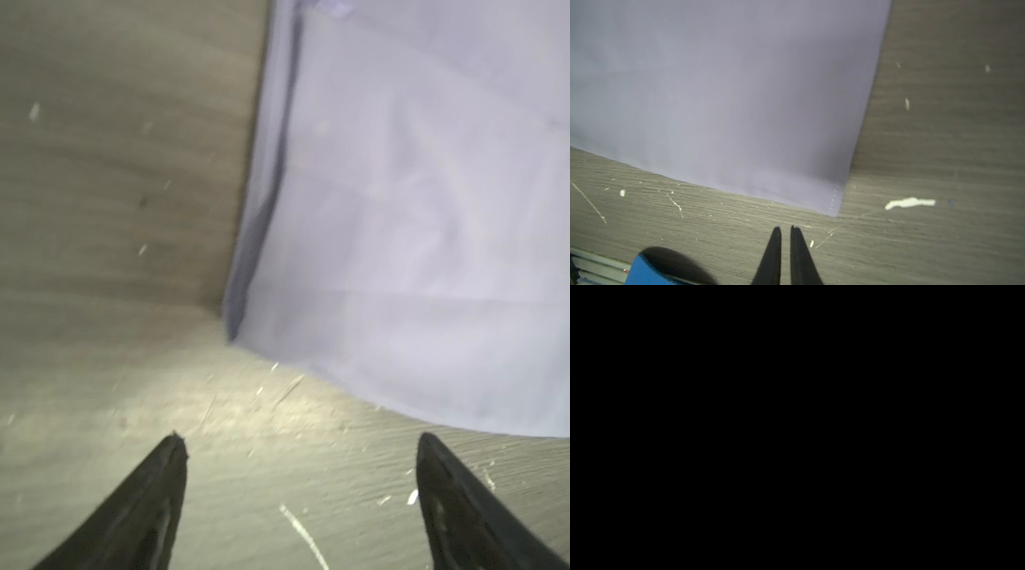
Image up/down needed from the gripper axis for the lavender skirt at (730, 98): Up.
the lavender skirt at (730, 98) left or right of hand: Left.
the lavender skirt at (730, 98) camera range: 128 mm.
